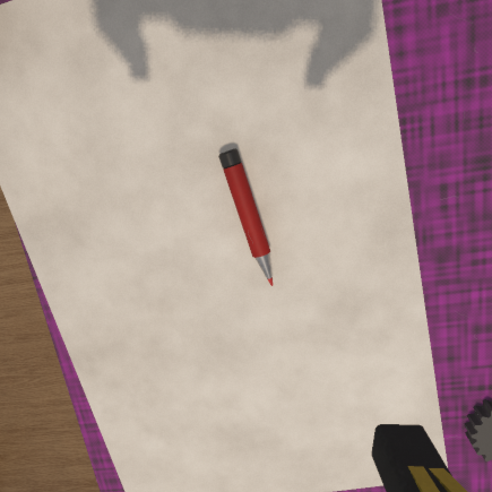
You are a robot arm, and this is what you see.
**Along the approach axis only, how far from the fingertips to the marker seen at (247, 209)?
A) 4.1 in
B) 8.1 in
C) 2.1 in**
B) 8.1 in

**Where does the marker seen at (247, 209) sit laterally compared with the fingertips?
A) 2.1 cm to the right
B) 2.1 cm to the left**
A) 2.1 cm to the right

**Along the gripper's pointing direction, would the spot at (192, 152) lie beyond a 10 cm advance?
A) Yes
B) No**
A) Yes

